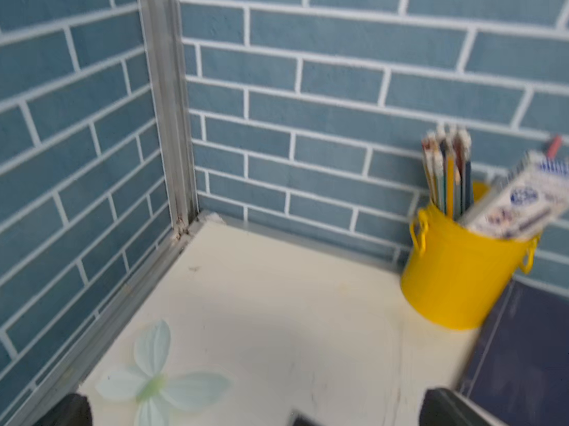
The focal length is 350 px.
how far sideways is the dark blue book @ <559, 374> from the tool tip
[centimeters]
27.5 to the right
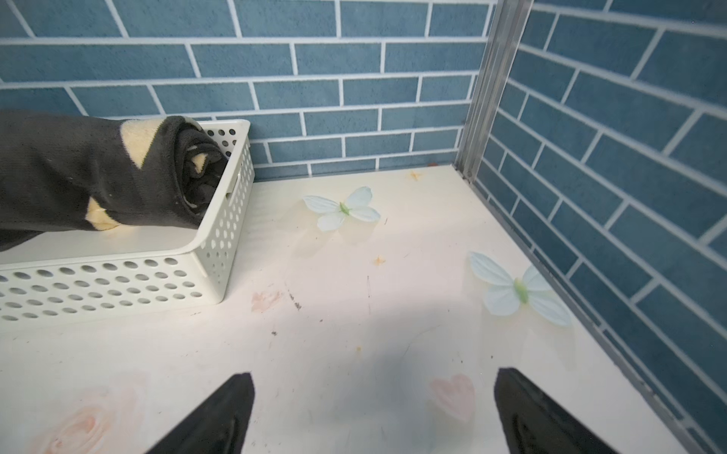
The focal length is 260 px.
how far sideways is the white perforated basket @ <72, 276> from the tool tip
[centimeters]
24.8 to the left
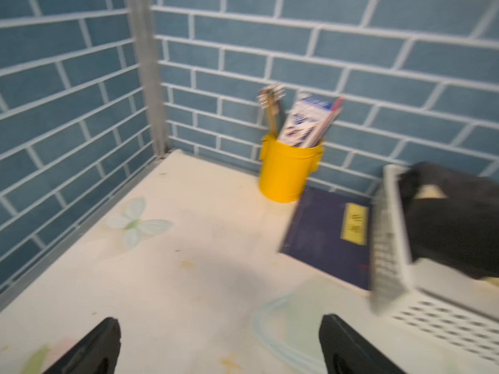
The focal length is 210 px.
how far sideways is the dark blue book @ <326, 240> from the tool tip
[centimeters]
17.8 to the right
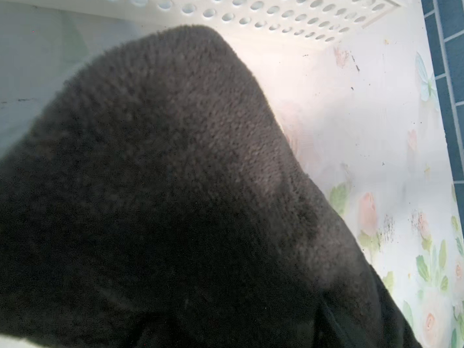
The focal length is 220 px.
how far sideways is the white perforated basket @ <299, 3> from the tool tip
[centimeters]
3.5 to the right
